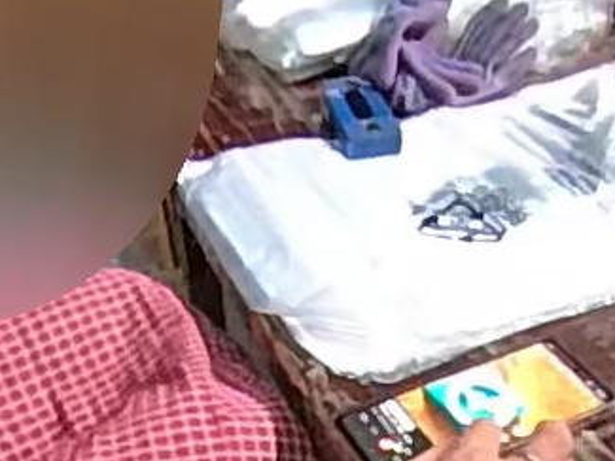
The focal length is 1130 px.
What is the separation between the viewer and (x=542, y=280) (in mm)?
777

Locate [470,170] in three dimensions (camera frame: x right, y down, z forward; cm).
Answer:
(13.3, -4.9, 91.6)

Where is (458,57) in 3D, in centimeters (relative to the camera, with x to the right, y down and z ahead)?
(14.5, -16.5, 107.3)

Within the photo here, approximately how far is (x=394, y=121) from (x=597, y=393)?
36.6cm

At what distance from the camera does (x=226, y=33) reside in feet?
3.69

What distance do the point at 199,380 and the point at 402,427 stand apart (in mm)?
142

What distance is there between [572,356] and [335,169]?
0.28 meters

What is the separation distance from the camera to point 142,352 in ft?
2.60

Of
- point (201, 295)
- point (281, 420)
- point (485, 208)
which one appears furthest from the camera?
point (201, 295)

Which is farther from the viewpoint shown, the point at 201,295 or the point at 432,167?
the point at 201,295

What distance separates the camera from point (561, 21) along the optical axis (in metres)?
1.10

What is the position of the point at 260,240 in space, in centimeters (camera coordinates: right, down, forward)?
(-3.3, 0.8, 82.9)

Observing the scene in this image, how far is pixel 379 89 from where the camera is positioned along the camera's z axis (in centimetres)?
101.0

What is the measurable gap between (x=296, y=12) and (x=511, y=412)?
1.900ft

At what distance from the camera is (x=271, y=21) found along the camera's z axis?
3.682ft

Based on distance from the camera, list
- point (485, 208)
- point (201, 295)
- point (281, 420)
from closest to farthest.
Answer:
point (281, 420) → point (485, 208) → point (201, 295)

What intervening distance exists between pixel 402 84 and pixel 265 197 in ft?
0.69

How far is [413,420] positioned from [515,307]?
0.14 m

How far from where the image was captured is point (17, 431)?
2.512 feet

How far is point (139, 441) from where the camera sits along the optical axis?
2.204ft

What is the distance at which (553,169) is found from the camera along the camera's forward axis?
2.960ft

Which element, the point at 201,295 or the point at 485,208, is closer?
the point at 485,208
